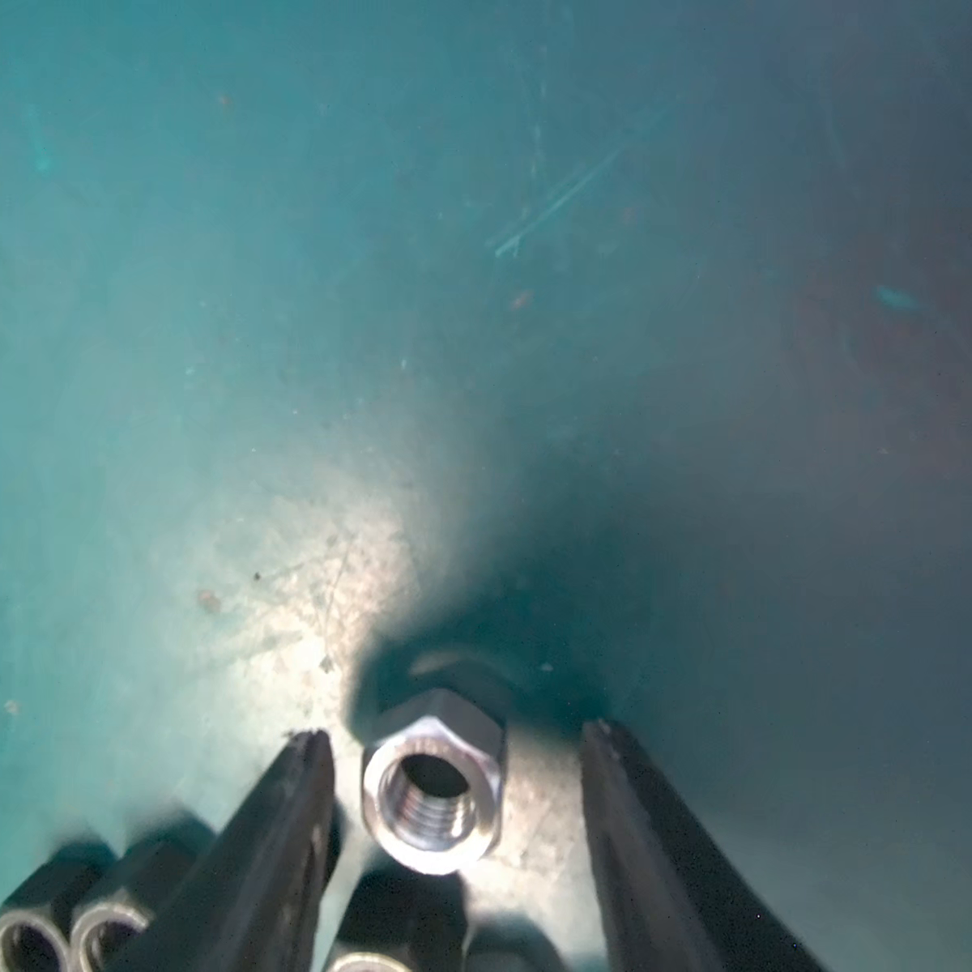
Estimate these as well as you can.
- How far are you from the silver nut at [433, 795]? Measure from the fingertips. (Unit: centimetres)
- 0.7 centimetres
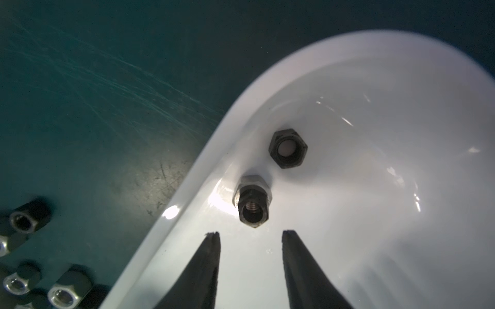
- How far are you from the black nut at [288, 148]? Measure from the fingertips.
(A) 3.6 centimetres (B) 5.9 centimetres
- (B) 5.9 centimetres
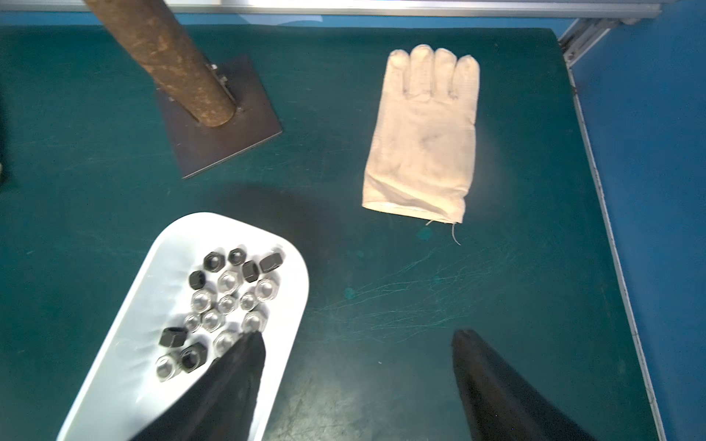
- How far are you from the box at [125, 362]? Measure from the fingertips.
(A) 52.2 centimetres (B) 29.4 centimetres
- (B) 29.4 centimetres
